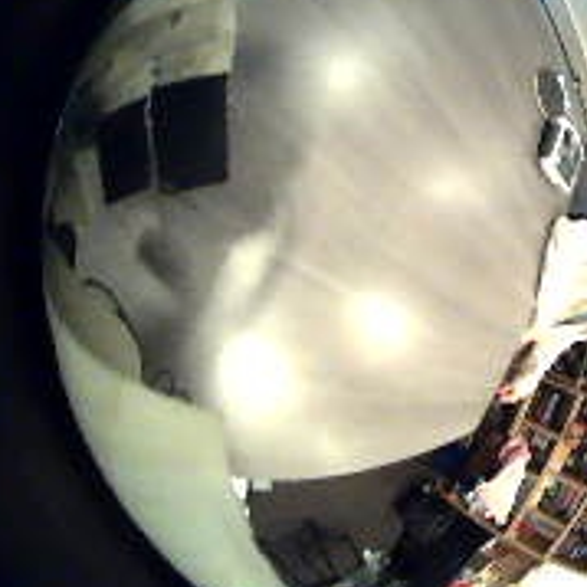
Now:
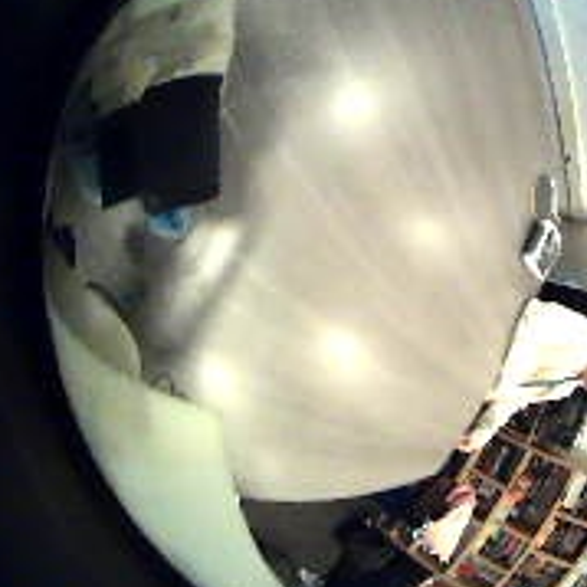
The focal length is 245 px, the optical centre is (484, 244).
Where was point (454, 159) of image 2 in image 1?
[421, 37]
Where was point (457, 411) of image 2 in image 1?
[488, 356]
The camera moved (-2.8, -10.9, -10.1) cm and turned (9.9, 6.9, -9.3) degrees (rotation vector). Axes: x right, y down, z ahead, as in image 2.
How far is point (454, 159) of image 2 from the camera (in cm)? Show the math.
In image 1: (421, 37)
Lens distortion: too large to triangulate
Estimated depth ≈ 41.9 cm
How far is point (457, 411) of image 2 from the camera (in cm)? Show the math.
In image 1: (488, 356)
Lens distortion: too large to triangulate
Estimated depth ≈ 56.9 cm
